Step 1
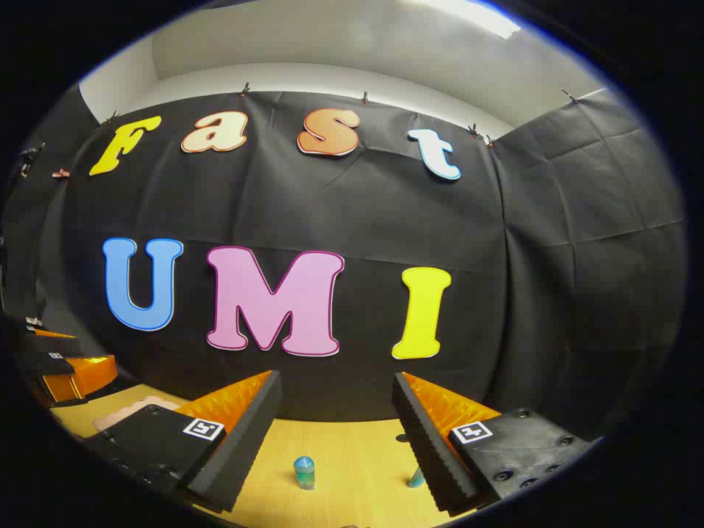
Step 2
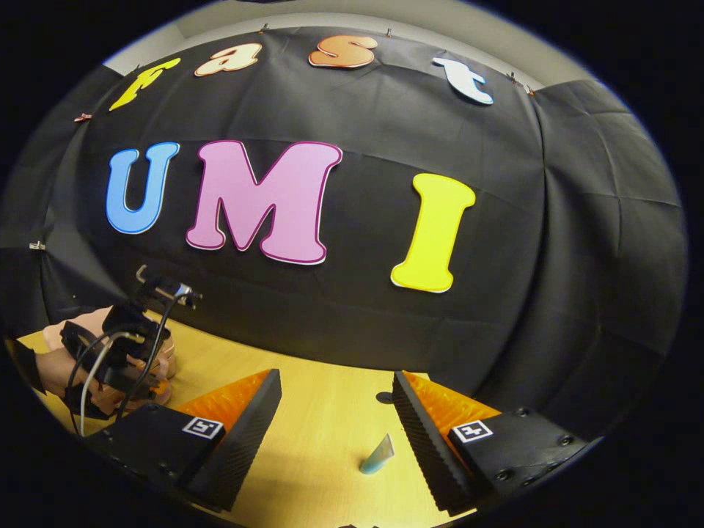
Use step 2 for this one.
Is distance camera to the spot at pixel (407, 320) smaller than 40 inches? yep
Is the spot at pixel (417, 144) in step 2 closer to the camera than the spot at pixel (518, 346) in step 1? yep
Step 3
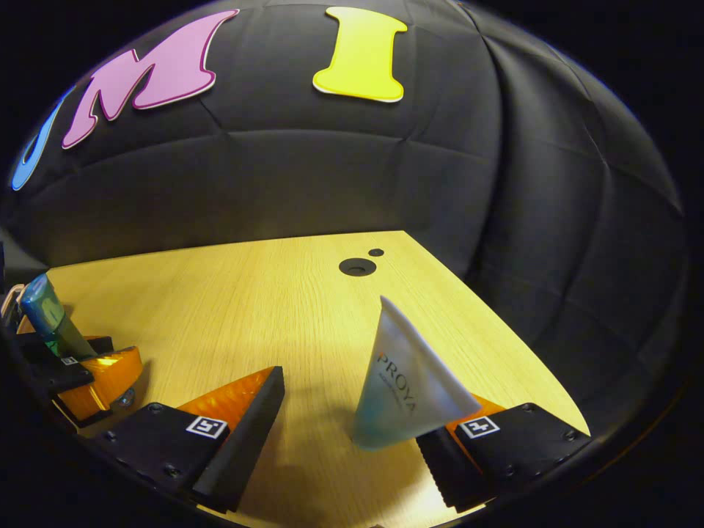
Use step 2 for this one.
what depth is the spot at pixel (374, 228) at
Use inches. 19.5
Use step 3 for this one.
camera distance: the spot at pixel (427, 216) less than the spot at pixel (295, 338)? nope
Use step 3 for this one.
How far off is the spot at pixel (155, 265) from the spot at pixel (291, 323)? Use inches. 13.2
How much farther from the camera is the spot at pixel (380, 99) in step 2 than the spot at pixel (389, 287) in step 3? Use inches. 5.9
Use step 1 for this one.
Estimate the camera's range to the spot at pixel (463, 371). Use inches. 25.4
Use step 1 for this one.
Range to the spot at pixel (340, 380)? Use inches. 22.7
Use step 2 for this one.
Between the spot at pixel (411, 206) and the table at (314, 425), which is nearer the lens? table at (314, 425)
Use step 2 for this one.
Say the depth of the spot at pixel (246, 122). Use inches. 17.2
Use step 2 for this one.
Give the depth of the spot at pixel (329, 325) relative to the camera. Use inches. 21.9
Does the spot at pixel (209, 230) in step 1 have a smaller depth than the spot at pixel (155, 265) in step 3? nope
